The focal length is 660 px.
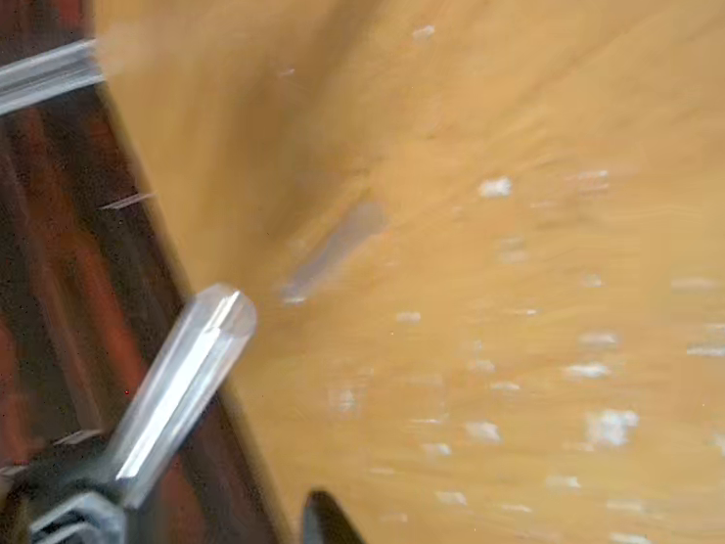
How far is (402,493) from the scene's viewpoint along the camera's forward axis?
424 mm

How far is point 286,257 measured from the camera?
0.43 m

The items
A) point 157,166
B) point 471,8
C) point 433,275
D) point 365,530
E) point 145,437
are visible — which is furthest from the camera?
point 157,166

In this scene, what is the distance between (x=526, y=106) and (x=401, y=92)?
0.06m

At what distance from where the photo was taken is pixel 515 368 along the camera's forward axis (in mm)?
284

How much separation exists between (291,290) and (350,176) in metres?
0.14

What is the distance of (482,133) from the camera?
0.24 meters

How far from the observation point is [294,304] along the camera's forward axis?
1.492 feet

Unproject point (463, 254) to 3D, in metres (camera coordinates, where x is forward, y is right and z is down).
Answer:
(0.281, 0.035, -0.008)

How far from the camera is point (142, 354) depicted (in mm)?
783

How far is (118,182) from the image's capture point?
2.633 ft

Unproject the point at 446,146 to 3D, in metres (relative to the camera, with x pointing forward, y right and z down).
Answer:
(0.260, 0.028, -0.044)

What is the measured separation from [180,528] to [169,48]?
52.5 cm

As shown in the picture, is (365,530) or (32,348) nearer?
(365,530)

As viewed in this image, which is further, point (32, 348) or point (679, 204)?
point (32, 348)

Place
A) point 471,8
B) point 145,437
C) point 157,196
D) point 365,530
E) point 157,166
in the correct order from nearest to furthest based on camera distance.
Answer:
point 145,437 < point 471,8 < point 365,530 < point 157,166 < point 157,196

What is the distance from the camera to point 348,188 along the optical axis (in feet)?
1.09

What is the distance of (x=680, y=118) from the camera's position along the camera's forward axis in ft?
0.61

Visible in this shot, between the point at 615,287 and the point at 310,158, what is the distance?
0.551ft

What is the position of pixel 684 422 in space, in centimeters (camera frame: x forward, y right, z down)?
(23.1, 8.3, 3.6)

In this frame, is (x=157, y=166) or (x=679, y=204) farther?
(x=157, y=166)

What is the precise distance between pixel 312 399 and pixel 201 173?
0.592 ft

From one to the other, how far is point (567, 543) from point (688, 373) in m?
0.11
